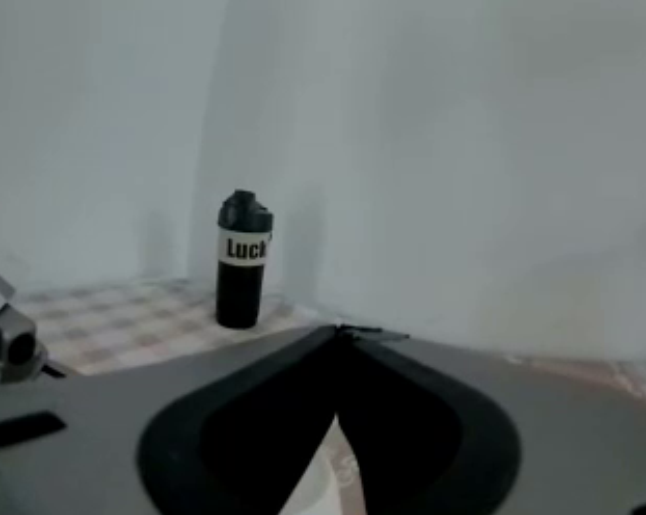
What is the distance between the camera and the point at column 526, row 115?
42 centimeters.
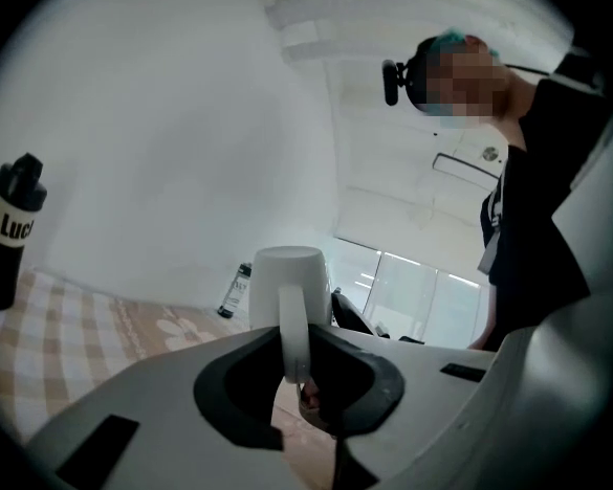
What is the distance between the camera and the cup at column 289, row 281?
10 centimeters.
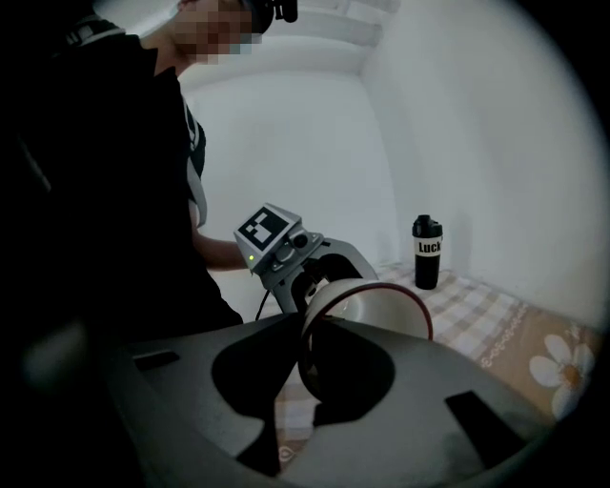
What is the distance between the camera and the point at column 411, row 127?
41 centimeters.
